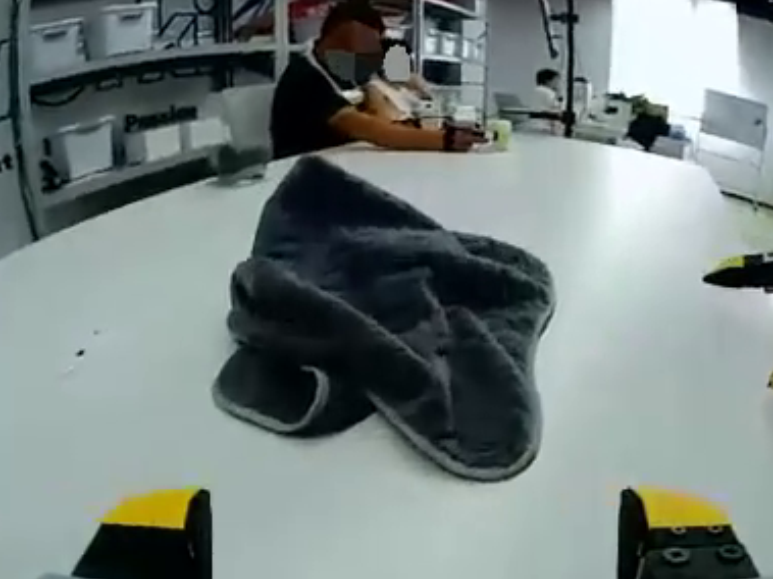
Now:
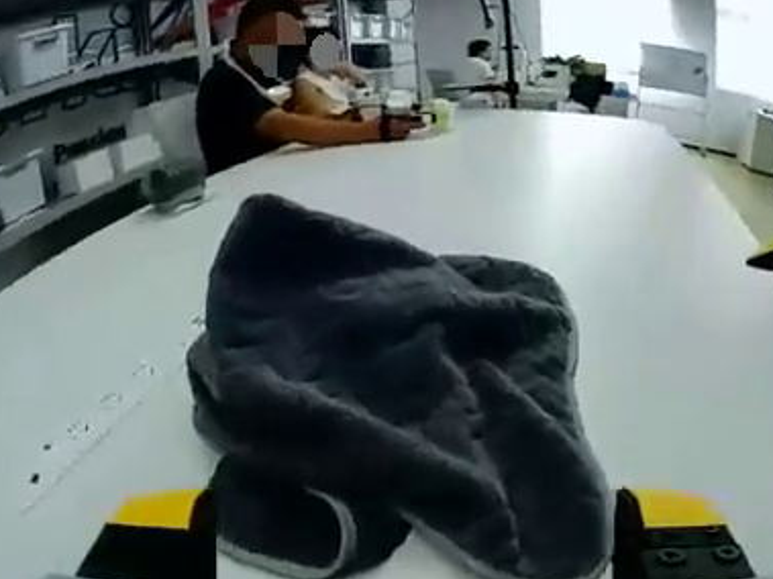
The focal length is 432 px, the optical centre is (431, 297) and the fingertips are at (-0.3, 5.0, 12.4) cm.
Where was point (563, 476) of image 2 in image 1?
[503, 392]
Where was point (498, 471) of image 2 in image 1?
[450, 377]
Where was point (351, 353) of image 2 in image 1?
[358, 280]
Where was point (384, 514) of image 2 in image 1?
[356, 393]
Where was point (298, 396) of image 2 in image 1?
[310, 291]
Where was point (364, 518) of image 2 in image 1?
[338, 390]
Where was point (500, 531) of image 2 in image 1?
[437, 410]
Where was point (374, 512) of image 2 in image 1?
[348, 391]
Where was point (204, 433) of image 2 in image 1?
[234, 327]
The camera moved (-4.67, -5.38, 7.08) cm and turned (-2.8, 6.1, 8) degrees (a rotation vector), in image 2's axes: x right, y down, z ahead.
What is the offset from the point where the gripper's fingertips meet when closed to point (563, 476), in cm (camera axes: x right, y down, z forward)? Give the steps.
In image 1: (503, 392)
Lens distortion: too large to triangulate
Depth ~ 21.4 cm
Right of the camera ~ 7.2 cm
Down from the camera ~ 9.7 cm
From the fingertips = (right, down, depth) - fingertips = (7.2, 9.7, 21.4) - (-0.3, 5.0, 12.4) = (7.5, 4.7, 9.0) cm
Between the fingers? no
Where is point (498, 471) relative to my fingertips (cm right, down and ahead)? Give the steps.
In image 1: (450, 377)
Lens distortion: too large to triangulate
Depth ~ 22.7 cm
Right of the camera ~ 3.8 cm
Down from the camera ~ 9.8 cm
From the fingertips = (right, down, depth) - fingertips = (3.8, 9.8, 22.7) - (-0.3, 5.0, 12.4) = (4.1, 4.8, 10.3) cm
Between the fingers? no
